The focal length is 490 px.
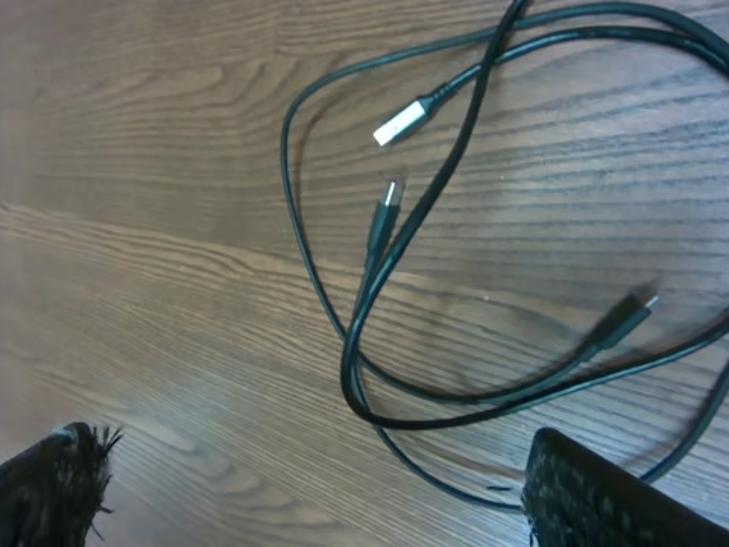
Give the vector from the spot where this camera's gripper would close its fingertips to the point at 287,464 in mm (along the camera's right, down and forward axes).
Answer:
(-44, 95, 236)

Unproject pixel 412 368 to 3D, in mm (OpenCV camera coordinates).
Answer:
(26, 52, 276)

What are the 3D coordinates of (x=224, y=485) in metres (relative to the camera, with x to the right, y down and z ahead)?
(-0.107, 0.161, 0.366)

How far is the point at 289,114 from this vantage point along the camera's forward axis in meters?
0.300

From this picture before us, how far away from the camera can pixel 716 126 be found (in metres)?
0.201

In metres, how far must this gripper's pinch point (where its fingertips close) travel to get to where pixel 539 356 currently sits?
0.173

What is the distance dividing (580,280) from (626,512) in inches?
6.74

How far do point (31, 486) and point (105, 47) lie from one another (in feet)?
1.427

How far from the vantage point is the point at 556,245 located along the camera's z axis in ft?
0.765

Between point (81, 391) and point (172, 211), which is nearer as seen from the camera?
point (172, 211)

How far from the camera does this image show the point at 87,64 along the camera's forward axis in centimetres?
41.6

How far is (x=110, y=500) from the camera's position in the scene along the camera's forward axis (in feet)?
1.501

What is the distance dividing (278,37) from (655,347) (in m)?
0.266

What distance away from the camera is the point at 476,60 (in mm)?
244

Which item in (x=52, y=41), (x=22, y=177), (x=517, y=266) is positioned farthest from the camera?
(x=22, y=177)

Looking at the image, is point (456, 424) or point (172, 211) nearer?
point (456, 424)

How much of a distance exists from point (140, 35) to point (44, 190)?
0.207 metres

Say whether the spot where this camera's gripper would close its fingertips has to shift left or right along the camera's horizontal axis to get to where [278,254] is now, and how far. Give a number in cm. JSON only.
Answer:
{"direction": "left", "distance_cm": 4.8}

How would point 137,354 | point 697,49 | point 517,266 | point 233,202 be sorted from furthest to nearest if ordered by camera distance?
point 137,354 → point 233,202 → point 517,266 → point 697,49

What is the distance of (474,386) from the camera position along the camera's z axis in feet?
0.850

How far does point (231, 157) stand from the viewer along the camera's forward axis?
0.333 m

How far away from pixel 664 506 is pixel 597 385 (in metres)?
0.176

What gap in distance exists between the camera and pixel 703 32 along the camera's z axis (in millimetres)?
197

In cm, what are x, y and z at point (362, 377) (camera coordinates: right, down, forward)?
(-0.2, 6.2, 29.3)

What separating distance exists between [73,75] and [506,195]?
41.0cm

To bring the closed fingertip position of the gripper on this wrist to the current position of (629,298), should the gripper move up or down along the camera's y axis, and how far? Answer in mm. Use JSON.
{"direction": "up", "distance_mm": 24}

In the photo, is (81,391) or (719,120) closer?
(719,120)
